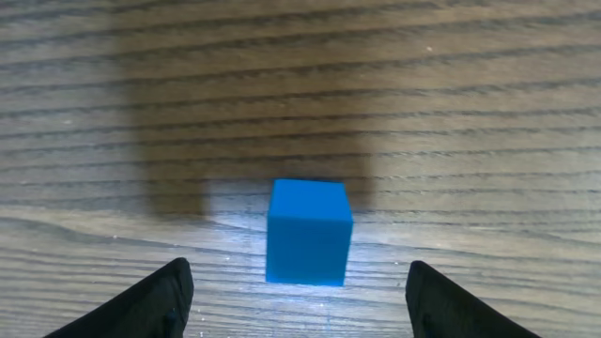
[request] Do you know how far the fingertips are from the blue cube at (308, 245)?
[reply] 1.1 cm
